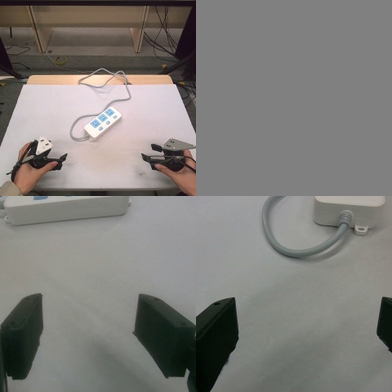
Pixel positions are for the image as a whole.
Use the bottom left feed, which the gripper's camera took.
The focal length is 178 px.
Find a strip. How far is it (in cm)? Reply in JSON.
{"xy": [64, 210], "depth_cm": 23.4}
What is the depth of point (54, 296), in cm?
17.0
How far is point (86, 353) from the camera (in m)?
0.136
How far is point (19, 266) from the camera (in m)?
0.200
